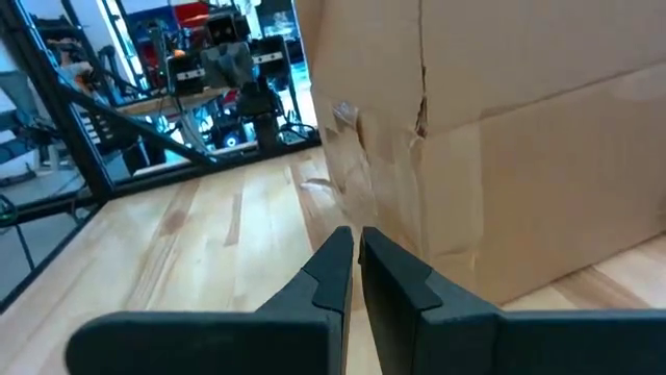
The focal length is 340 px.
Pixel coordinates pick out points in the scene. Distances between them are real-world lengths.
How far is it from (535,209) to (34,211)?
2.460ft

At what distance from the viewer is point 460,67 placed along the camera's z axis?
6.99 inches

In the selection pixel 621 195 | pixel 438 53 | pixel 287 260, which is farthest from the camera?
pixel 287 260

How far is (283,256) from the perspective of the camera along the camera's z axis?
1.280ft

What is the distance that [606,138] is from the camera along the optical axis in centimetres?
21.9

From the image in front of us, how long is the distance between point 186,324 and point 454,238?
20.6cm

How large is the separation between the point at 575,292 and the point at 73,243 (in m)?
0.644

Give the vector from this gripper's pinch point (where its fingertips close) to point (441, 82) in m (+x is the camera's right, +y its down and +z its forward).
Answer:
(0.048, -0.075, 0.072)

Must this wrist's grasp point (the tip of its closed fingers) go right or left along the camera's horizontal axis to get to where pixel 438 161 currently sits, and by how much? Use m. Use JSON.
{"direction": "right", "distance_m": 0.053}

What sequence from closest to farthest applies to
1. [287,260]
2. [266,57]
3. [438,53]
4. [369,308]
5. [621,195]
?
1. [369,308]
2. [438,53]
3. [621,195]
4. [287,260]
5. [266,57]

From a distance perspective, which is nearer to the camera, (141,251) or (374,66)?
(374,66)

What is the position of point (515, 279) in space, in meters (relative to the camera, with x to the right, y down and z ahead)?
(0.136, 0.068, 0.251)

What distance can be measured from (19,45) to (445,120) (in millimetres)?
673

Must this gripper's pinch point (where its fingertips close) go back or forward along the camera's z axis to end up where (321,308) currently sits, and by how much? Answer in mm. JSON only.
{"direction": "back", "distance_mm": 51}

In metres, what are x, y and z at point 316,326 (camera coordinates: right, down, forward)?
(-0.002, 0.014, 0.035)

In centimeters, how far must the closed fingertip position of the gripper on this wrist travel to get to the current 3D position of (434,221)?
12.1

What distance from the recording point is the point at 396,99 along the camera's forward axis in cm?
21.5

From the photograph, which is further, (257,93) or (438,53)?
(257,93)

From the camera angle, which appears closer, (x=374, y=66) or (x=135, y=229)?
(x=374, y=66)

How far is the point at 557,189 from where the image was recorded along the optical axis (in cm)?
22.4

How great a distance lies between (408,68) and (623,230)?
0.234 m

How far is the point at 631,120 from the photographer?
0.219 metres

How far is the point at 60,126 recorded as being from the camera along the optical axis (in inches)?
22.45

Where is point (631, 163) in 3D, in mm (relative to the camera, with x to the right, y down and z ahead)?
(212, -18, 237)

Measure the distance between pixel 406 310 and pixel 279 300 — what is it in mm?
24

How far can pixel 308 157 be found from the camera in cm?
64.6

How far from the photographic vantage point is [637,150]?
0.765ft
